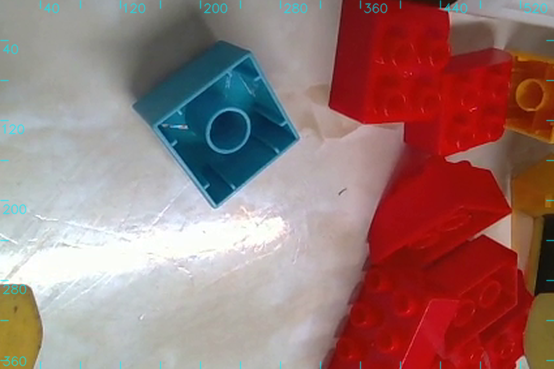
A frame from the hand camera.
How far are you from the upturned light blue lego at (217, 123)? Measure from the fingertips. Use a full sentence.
Distance from the claw tips to the upturned light blue lego at (217, 123) is estimated at 2.4in.
